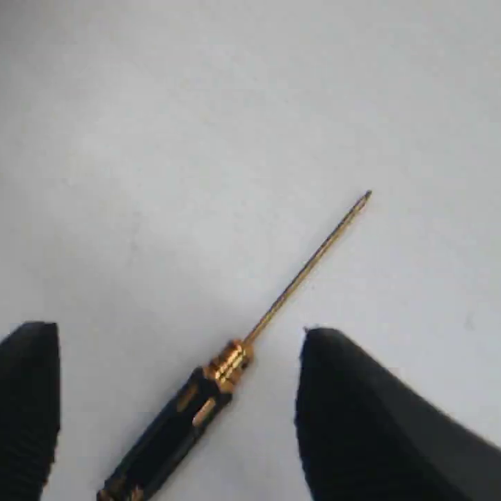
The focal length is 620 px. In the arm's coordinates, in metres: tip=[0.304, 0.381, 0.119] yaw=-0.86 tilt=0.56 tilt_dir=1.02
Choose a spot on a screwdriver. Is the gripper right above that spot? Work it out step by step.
Screwdriver: at (201, 404)
Spot straight below the gripper: (233, 351)
Offset right in the picture ~ -0.012 m
Offset up in the picture ~ -0.021 m
Picture right, in the arm's axes = (cos(yaw), sin(yaw)) = (cos(-0.86), sin(-0.86)) = (0.652, -0.758)
Picture up, in the arm's axes = (-sin(yaw), cos(yaw)) = (0.758, 0.652)
Move = offset right * picture right + offset up * picture up = -0.012 * (0.652, -0.758) + (-0.021) * (0.758, 0.652) = (-0.024, -0.005) m
Goal = tip + move = (0.304, 0.381) + (-0.024, -0.005) = (0.280, 0.376) m
Length of the move = sqrt((-0.024)**2 + (-0.005)**2) = 0.025 m
Lined up (within 0.02 m)? 0.025 >= 0.02, so no
